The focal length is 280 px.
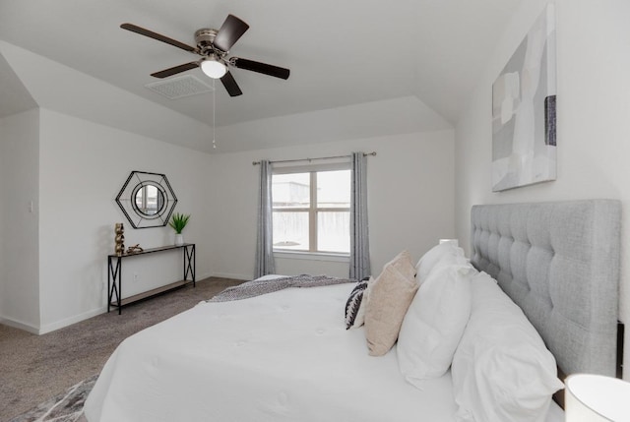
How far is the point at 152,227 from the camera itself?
4.11 m

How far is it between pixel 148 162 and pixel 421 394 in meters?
4.34

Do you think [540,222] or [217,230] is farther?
[217,230]

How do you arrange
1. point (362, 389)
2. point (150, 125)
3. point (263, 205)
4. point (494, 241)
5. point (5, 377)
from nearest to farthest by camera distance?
point (362, 389), point (494, 241), point (5, 377), point (150, 125), point (263, 205)

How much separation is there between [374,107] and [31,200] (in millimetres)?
3977

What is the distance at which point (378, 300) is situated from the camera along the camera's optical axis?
4.62 feet

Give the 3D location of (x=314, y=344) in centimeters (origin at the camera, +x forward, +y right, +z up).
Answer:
(140, 0, -66)

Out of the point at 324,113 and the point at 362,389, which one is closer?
the point at 362,389

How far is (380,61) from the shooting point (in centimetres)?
261

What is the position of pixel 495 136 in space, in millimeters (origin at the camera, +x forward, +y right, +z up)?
(1770, 1134, 470)

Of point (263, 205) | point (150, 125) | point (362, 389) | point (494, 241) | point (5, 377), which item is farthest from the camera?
point (263, 205)

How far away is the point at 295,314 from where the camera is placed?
180 centimetres

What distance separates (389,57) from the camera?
2.54 meters

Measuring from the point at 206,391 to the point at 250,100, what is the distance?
3183mm

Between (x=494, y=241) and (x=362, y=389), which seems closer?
(x=362, y=389)

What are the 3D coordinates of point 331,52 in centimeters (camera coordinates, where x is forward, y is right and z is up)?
(247, 14, 139)

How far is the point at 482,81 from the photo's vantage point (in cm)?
215

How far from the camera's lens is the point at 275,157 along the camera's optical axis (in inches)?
188

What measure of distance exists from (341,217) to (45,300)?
3.72 m

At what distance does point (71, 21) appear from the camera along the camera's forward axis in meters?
2.08

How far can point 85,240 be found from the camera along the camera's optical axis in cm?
330

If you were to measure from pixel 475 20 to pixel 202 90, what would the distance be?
2.66m

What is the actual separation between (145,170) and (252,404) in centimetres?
385
